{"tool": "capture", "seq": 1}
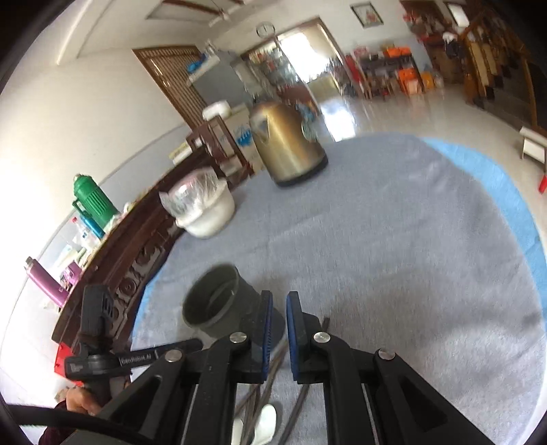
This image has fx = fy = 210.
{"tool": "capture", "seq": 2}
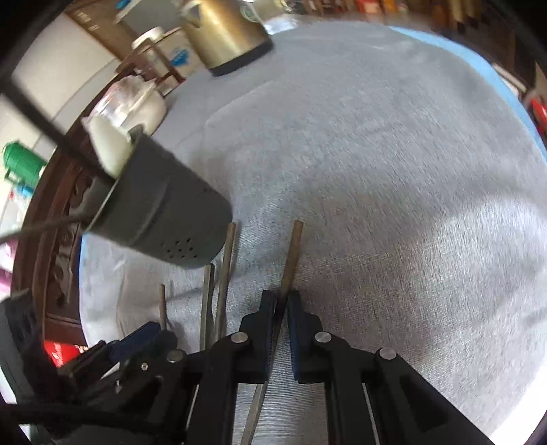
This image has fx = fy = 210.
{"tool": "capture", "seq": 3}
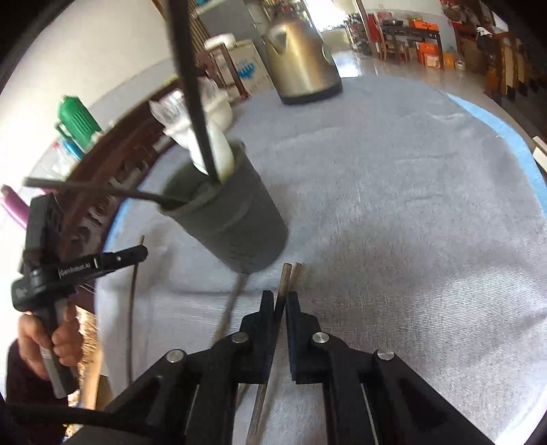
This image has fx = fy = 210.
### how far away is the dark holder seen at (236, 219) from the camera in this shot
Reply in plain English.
The camera is 14.9 cm from the dark holder seen at (236, 219).

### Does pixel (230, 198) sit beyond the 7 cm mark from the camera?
Yep

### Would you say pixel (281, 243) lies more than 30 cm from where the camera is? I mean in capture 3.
Nope

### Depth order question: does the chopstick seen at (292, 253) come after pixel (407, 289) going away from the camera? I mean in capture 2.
Yep

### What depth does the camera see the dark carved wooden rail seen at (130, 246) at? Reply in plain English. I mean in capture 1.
I'd say 54.1 cm.

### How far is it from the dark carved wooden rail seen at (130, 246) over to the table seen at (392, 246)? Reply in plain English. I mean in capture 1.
About 67.8 cm.

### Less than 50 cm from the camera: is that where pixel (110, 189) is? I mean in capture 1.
Nope

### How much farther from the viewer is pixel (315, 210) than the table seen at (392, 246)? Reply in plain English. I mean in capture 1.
Estimated 14.7 cm.

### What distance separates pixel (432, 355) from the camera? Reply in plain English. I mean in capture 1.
It's 13.6 cm away.

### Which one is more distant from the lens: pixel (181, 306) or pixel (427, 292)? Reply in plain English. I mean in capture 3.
Pixel (181, 306), I'd say.

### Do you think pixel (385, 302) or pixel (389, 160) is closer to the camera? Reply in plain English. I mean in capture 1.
Closer: pixel (385, 302)

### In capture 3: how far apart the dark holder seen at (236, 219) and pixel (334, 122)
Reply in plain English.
About 27.2 cm, straight-line.

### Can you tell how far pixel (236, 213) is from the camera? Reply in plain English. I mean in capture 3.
Around 14.7 cm.

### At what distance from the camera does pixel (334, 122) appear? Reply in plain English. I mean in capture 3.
I'd say 30.4 cm.

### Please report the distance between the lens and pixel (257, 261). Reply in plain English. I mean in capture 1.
The depth is 37.8 cm.

